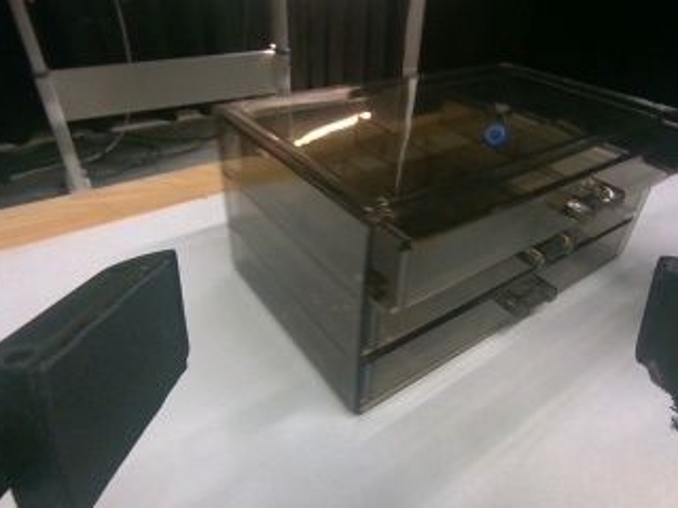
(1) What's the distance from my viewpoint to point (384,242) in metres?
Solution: 0.154
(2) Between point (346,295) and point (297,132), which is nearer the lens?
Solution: point (346,295)
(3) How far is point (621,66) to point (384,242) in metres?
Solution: 0.911
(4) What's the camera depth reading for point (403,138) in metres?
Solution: 0.307
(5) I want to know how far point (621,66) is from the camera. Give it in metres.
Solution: 0.822
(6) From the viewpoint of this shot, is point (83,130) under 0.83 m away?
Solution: no
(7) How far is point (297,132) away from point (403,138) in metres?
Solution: 0.081
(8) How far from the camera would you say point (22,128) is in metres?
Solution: 1.757
